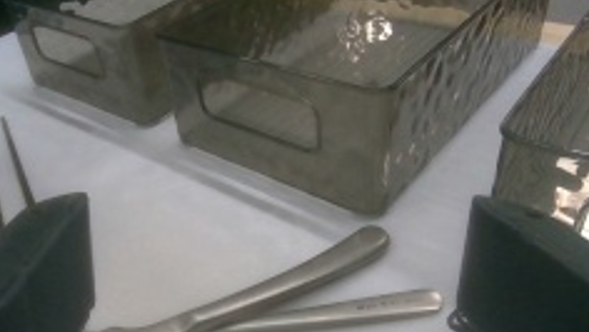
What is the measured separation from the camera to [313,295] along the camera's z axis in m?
0.252

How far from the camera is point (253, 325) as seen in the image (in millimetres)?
232

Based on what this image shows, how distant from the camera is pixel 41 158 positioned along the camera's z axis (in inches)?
13.90

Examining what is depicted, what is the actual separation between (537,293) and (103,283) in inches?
8.79

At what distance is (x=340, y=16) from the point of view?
0.492 m

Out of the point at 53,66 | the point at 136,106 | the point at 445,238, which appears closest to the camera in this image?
the point at 445,238

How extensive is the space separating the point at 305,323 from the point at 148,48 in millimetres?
212

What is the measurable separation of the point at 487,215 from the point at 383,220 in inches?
7.79

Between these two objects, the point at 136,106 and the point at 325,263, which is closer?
the point at 325,263

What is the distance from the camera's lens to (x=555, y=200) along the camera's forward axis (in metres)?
0.215

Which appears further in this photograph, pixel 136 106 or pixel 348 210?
pixel 136 106

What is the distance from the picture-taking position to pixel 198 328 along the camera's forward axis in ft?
0.737

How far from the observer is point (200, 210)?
30.3 cm

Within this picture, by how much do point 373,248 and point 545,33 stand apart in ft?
0.966

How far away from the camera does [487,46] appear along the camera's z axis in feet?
1.122

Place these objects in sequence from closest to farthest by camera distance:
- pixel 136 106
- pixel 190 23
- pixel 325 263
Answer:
pixel 325 263
pixel 190 23
pixel 136 106

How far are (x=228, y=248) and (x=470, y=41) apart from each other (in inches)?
6.82

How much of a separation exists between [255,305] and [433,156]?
0.148 metres

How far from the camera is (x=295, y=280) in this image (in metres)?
0.250

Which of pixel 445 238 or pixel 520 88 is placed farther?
pixel 520 88

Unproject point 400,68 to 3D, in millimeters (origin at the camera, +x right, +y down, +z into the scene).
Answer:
(78, -73, 425)

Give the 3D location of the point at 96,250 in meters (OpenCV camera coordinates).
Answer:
(-0.107, 0.046, 0.280)

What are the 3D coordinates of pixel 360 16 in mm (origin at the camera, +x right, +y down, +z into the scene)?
(58, -136, 513)
